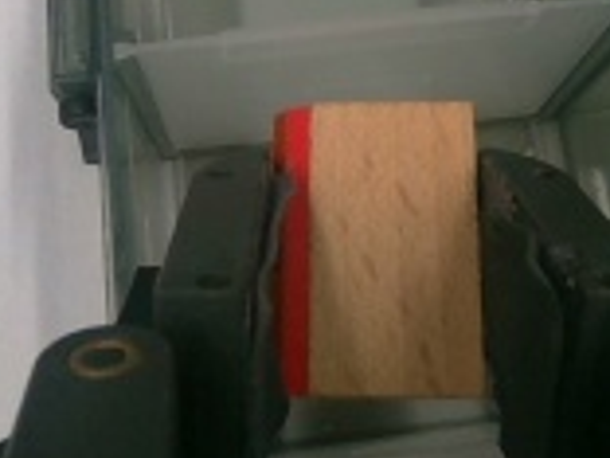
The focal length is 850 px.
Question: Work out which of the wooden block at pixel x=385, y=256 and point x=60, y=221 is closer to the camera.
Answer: Closer: the wooden block at pixel x=385, y=256

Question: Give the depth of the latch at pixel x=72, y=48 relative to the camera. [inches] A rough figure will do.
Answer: The depth is 4 inches.

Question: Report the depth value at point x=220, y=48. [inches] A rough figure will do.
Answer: Roughly 4 inches.

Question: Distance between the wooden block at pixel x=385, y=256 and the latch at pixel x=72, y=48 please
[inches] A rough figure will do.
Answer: My estimate is 2 inches.

